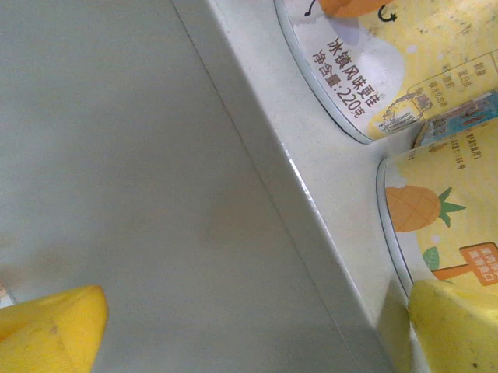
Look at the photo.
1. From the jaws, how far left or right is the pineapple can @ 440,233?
5.9 cm right
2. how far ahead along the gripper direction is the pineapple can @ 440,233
approx. 1.2 cm
